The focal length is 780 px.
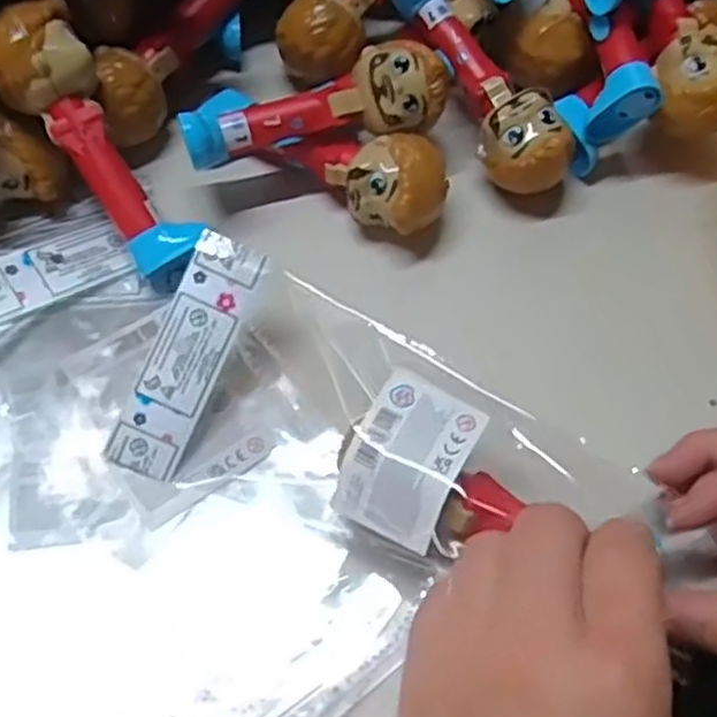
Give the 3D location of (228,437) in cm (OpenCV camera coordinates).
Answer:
(-5.4, 3.3, 33.0)

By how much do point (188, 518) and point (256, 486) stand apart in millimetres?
29

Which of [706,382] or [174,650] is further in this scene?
[706,382]

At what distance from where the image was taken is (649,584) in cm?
20.6

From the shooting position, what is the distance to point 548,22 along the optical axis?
1.284 ft

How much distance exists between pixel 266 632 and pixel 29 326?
164mm

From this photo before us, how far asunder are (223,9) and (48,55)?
0.356 feet

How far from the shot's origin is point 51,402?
0.331 metres

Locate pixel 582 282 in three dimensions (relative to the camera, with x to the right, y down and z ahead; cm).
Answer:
(10.6, -3.6, 36.6)

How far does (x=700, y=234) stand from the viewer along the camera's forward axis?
368 mm

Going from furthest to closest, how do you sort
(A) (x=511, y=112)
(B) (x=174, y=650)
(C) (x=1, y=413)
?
(A) (x=511, y=112) → (C) (x=1, y=413) → (B) (x=174, y=650)

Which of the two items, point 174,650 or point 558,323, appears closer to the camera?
point 174,650

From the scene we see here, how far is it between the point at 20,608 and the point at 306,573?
0.344ft

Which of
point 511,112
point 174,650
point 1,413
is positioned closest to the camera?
point 174,650

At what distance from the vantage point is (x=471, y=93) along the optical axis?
1.256 feet

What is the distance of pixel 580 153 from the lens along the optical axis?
0.384 m

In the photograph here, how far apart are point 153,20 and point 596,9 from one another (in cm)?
21.3

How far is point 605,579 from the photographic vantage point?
0.207 meters

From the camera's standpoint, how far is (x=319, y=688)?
0.931ft

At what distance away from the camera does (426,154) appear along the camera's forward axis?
1.155 ft

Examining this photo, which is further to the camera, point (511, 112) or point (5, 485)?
point (511, 112)

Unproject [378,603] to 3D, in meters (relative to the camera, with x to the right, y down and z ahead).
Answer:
(0.008, 0.095, 0.301)

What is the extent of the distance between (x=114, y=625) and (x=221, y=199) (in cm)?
20.3
